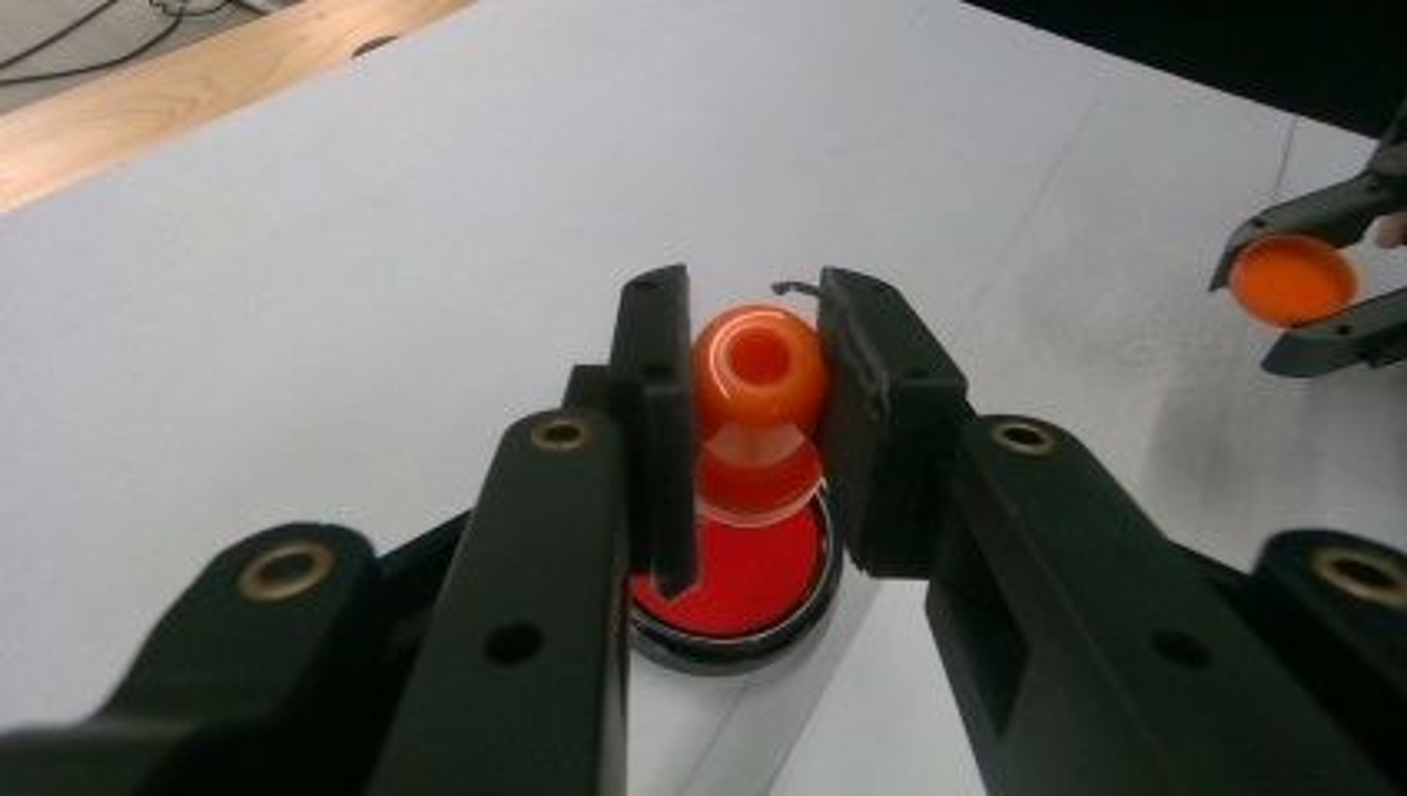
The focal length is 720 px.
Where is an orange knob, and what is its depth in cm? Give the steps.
Pixel: (758, 369)
Edges: (761, 306), (761, 522)
Size in the image = 522 − 306 = 216 px
Actual size ≈ 3.1 cm
Distance from the camera = focal length × actual size / size in the image = 720 × 3.1 / 216 = 10.3 cm
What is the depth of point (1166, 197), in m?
0.328
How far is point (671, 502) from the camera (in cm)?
8.0
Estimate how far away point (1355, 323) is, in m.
0.180
